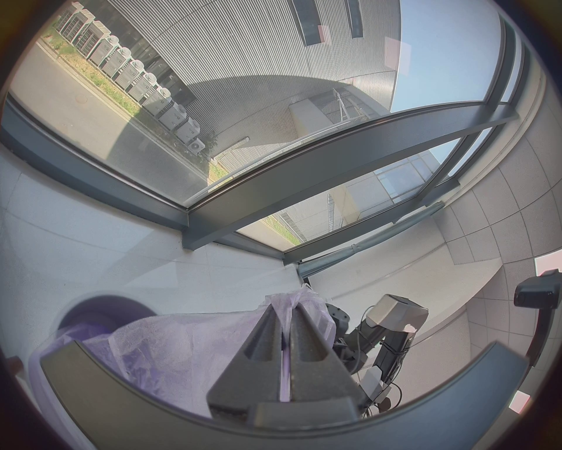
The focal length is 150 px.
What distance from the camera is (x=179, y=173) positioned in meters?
0.453

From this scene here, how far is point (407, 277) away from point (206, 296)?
10.467ft

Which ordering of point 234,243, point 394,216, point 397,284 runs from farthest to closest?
point 397,284
point 394,216
point 234,243

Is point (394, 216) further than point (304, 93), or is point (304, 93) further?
point (394, 216)

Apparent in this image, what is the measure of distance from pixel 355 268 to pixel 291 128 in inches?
107.78

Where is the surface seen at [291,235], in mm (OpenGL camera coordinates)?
(107, -104, -1516)

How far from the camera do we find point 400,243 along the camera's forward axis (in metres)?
2.404

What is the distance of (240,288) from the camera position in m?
0.850

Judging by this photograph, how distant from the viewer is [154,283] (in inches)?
15.39

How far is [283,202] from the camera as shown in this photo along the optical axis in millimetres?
497

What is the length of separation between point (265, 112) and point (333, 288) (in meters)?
2.868

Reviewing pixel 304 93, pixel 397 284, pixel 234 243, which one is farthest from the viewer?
pixel 397 284

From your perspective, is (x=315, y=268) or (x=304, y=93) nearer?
(x=304, y=93)

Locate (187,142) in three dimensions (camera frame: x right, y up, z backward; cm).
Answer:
(-27.8, 24.7, -37.6)

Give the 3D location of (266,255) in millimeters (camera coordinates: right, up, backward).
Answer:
(-143, -299, -1483)

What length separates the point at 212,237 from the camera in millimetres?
561

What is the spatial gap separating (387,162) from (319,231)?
125.5 cm

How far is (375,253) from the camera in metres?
2.518

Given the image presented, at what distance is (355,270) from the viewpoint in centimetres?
256.1

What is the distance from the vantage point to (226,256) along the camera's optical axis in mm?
860

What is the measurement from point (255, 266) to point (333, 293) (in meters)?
2.073

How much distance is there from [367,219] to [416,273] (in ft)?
5.865
